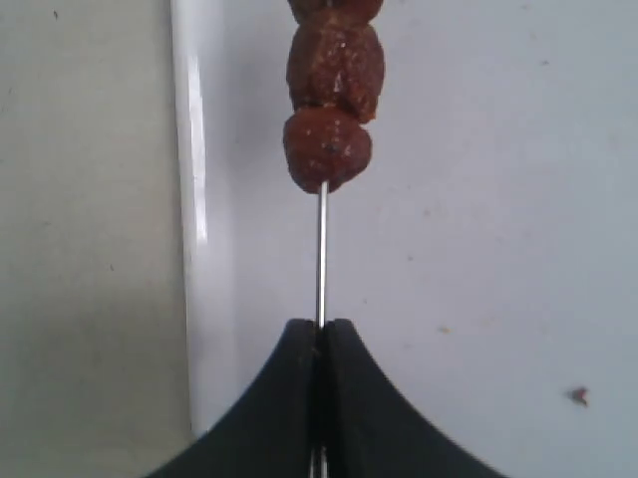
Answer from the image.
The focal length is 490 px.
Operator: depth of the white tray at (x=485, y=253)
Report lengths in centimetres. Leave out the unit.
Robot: 15.3
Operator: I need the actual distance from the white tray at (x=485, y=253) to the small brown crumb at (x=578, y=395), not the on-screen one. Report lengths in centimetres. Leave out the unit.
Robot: 4.8
